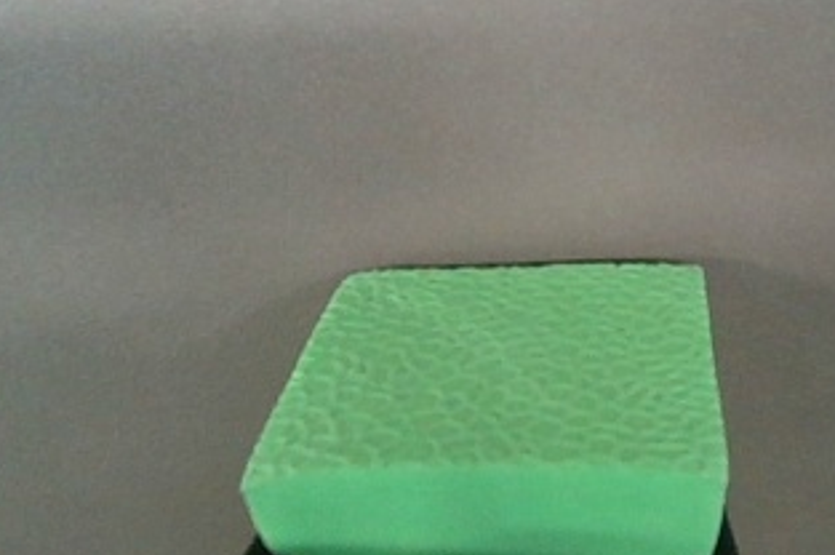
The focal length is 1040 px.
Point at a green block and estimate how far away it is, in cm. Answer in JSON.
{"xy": [486, 470], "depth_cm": 11.8}
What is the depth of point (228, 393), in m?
0.184
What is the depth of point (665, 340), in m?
0.147
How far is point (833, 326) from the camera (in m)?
0.183
